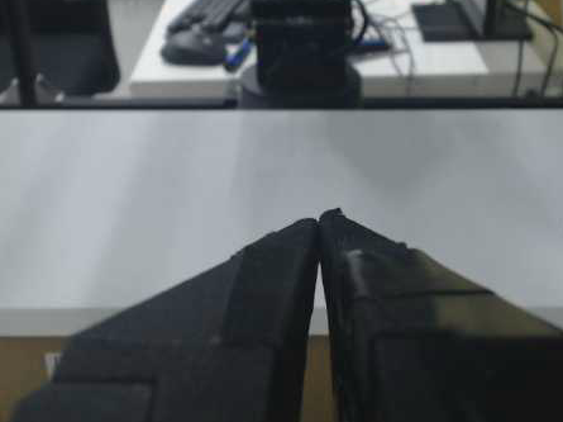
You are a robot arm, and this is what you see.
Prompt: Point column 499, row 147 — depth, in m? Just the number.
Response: 0.493

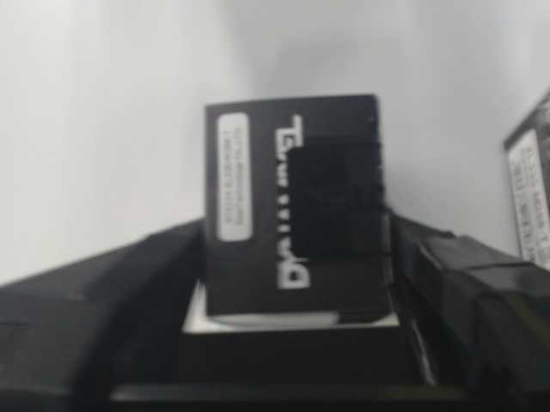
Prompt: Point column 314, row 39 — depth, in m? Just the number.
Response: 0.216

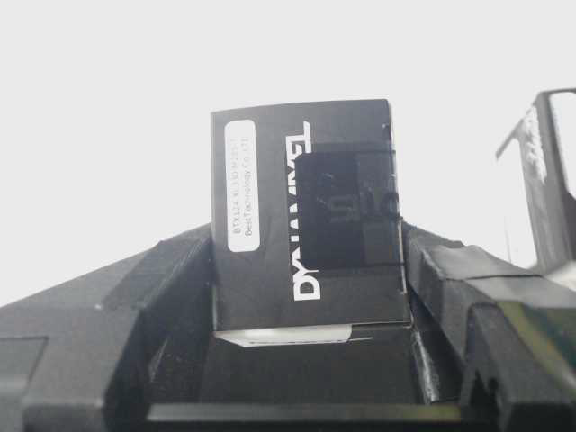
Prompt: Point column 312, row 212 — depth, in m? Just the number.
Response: 0.139

